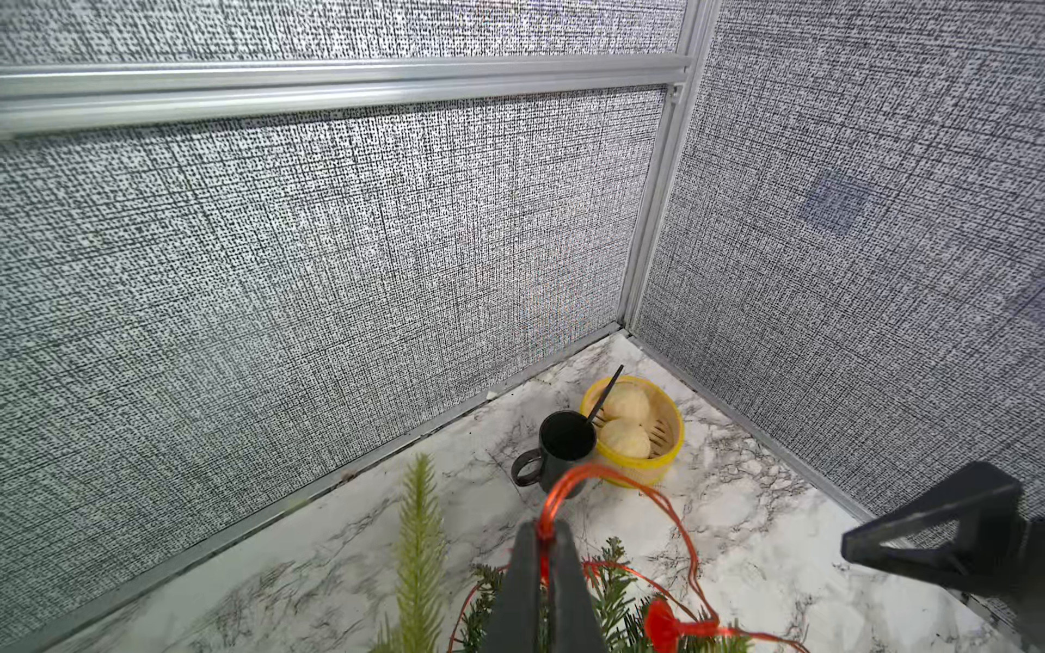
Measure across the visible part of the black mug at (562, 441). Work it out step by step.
Real size ≈ 11.5 cm
Edge pixels: (534, 482), (582, 415)
Apparent size = √((582 − 534)² + (482 − 415)²) = 82 px
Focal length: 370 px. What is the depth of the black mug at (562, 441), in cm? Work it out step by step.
Distance from the camera = focal length × real size ÷ apparent size = 370 × 11.5 ÷ 82 = 51.9 cm
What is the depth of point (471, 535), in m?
0.490
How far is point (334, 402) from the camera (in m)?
0.522
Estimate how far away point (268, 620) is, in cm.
41.4
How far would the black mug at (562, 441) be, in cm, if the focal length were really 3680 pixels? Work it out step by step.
Distance from the camera = focal length × real size ÷ apparent size = 3680 × 11.5 ÷ 82 = 516.1 cm
